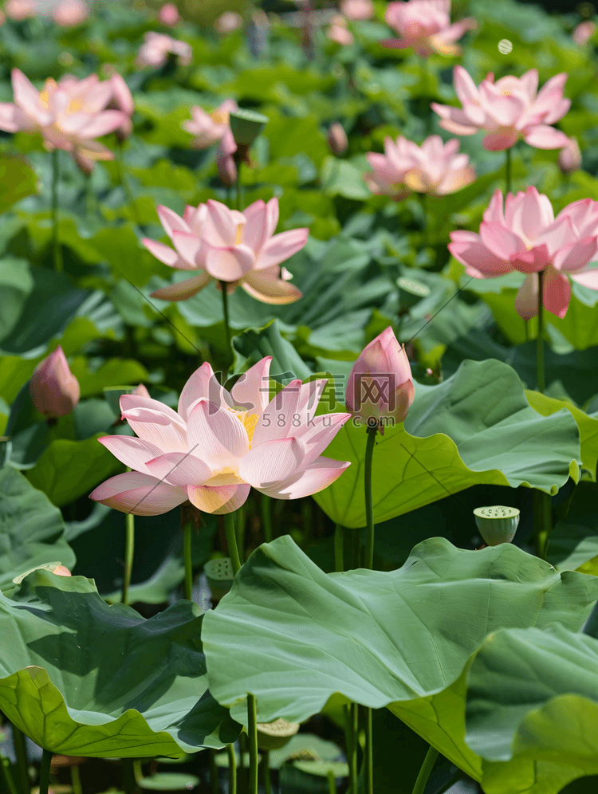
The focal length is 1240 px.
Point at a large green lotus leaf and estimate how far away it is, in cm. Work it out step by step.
Pixel: (454, 447)
Edge pixels: (313, 497), (572, 416)
Size in the image = √((572 − 313)² + (497 − 416)²) = 271 px
True size ≈ 25.9 cm
Distance from the camera = focal length × true size ÷ size in the image = 1240 × 25.9 ÷ 271 = 118.5 cm
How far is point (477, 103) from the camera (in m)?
1.65
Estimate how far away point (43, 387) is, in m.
1.34
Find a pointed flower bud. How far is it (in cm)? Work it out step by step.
Pixel: (381, 382)
Edge pixels: (380, 430), (389, 326)
Size in the image = √((389 − 380)² + (430 − 326)²) = 104 px
True size ≈ 8.9 cm
Distance from the camera = focal length × true size ÷ size in the image = 1240 × 8.9 ÷ 104 = 106.1 cm
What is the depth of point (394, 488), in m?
1.17
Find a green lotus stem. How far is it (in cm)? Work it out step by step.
Pixel: (370, 499)
Edge pixels: (368, 569), (370, 427)
Size in the image = √((370 − 368)² + (569 − 427)²) = 142 px
True size ≈ 12.5 cm
Distance from the camera = focal length × true size ÷ size in the image = 1240 × 12.5 ÷ 142 = 109.2 cm
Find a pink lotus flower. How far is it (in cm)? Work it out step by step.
Pixel: (222, 445)
Edge pixels: (90, 495), (348, 416)
Size in the image = √((348 − 90)² + (495 − 416)²) = 270 px
True size ≈ 21.9 cm
Distance from the camera = focal length × true size ÷ size in the image = 1240 × 21.9 ÷ 270 = 100.6 cm
